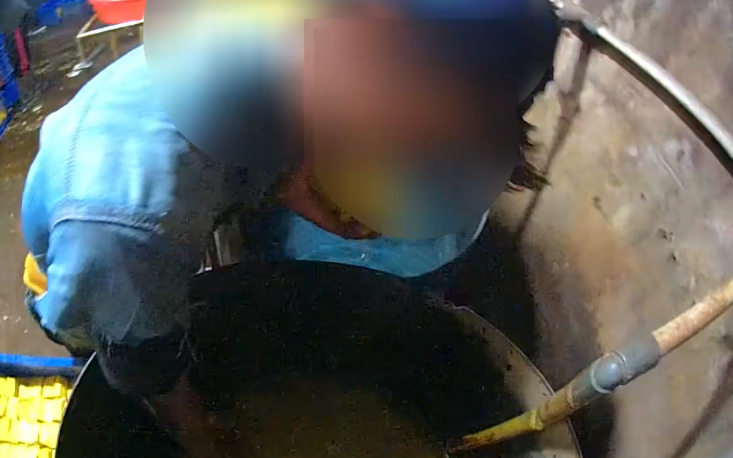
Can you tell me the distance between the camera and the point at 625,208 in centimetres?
68.7

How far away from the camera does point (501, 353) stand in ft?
1.52

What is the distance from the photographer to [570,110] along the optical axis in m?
0.81

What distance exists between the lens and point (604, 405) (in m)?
0.59

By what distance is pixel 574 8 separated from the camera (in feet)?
2.25

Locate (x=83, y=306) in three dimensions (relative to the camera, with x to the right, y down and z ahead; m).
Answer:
(-0.200, 0.057, 0.223)

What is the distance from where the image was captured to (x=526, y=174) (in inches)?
11.13

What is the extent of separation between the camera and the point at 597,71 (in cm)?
71.0

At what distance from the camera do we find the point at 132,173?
0.21 metres

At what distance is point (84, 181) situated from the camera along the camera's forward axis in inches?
7.86
